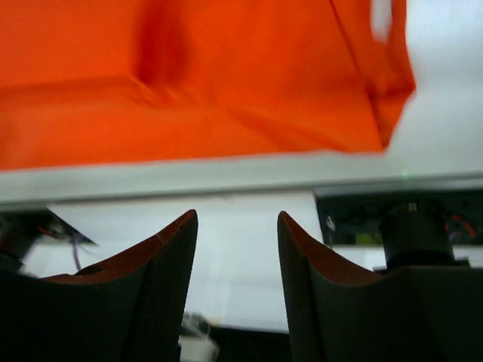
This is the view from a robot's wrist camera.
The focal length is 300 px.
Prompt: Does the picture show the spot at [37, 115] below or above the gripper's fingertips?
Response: above

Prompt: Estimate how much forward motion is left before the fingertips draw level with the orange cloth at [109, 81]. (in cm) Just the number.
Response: 15.3

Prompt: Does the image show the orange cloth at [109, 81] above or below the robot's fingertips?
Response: above

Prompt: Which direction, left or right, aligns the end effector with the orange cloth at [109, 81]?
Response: left

